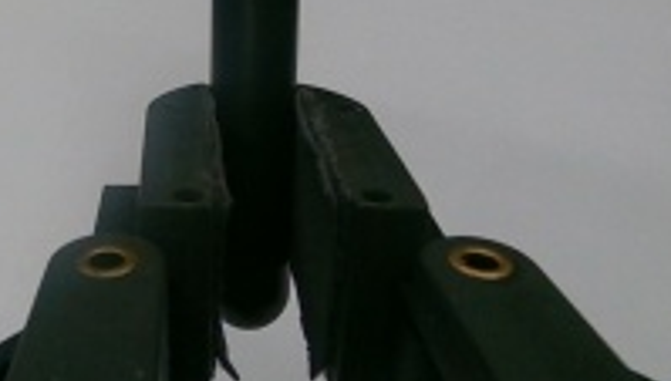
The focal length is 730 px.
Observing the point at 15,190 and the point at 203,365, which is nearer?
the point at 203,365

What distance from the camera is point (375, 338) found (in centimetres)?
8.0

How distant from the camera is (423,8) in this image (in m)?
0.337

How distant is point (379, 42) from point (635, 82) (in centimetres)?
9.5

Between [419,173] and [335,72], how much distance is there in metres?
0.066

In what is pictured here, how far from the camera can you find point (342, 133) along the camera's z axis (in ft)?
0.290

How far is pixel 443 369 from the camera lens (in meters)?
0.068

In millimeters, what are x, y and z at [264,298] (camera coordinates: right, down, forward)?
(-9, 14, 94)

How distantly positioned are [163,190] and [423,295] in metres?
0.027

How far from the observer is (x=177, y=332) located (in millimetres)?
74

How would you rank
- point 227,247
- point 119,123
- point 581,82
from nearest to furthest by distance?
point 227,247 → point 119,123 → point 581,82

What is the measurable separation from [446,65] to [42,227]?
0.554 ft

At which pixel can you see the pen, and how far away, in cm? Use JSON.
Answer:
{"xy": [254, 5], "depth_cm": 8.3}

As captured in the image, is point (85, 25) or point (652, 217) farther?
point (85, 25)

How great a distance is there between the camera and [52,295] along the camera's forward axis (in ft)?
0.206

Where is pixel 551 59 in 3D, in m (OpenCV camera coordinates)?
(0.083, -0.053, 0.307)

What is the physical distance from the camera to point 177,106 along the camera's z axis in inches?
3.53

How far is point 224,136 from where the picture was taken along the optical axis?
8.9 cm
